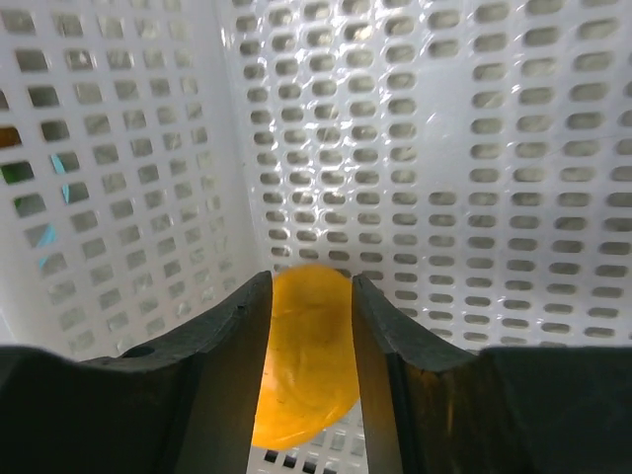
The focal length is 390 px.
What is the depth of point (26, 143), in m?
0.117
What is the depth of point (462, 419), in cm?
3.9
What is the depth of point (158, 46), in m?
0.147
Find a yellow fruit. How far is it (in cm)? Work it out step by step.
Position in the image: (310, 389)
Opposite edges: (302, 442), (325, 267)
Size in pixels = √((325 - 302)² + (442 - 267)²) = 177 px
Actual size ≈ 7.2 cm
Depth = focal length × actual size / size in pixels = 390 × 7.2 / 177 = 15.9 cm
